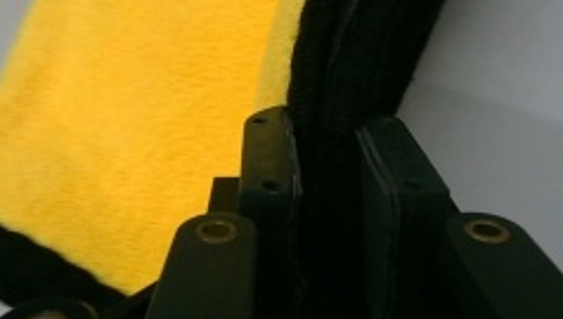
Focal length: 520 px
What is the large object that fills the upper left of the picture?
It is a fuzzy yellow cloth with a black edge.
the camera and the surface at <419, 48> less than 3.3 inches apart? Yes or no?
No
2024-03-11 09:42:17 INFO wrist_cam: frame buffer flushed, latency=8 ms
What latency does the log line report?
The log line reports a latency of 8 ms.
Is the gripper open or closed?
The gripper is open, with a gap between its two fingers.
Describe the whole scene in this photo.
A dark gripper reaches up from the bottom of the view toward a fuzzy yellow cloth with black edging. The cloth lies against a plain, pale grey background, and its black edge is by the gripper's fingers.
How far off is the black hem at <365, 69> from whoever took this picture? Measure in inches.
Roughly 4.2 inches.
